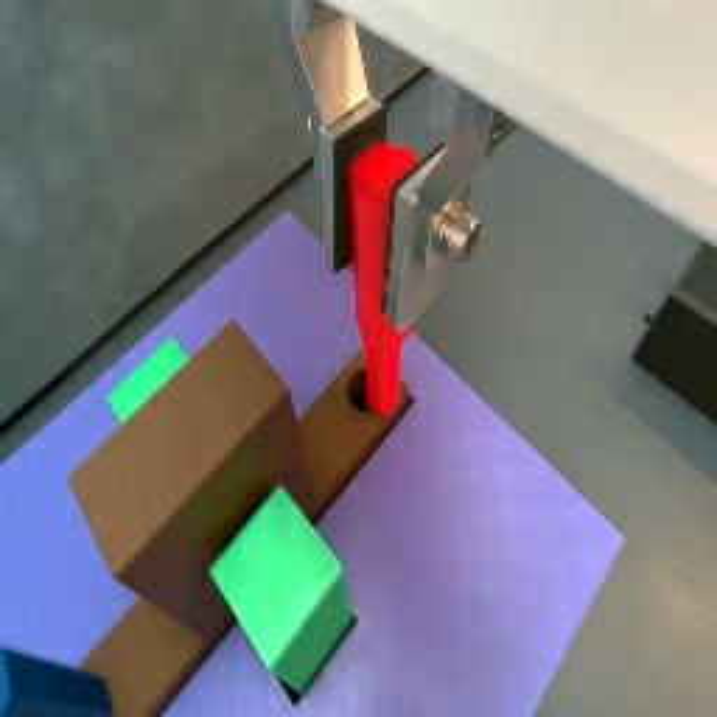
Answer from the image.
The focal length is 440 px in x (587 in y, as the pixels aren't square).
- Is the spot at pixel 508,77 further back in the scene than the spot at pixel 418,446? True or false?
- False
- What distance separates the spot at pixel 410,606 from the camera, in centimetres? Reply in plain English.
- About 17.8 cm.
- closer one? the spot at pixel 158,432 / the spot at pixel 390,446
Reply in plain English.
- Looks like the spot at pixel 158,432.
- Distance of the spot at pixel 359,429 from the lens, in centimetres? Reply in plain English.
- Roughly 20.4 cm.
